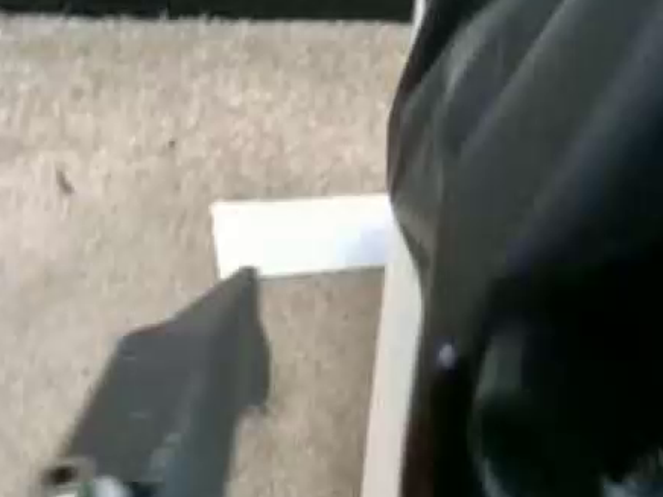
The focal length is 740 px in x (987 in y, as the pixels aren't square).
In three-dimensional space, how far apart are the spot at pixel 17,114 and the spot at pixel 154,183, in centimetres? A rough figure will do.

10 cm

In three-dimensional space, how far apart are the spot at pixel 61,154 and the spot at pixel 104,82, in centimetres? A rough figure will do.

6 cm

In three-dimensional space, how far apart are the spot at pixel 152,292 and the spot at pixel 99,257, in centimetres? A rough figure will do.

4 cm

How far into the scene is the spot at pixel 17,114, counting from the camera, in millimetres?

It's about 500 mm away.

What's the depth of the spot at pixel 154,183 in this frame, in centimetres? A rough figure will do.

Somewhere near 48 cm.

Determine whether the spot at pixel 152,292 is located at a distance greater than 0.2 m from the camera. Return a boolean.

True

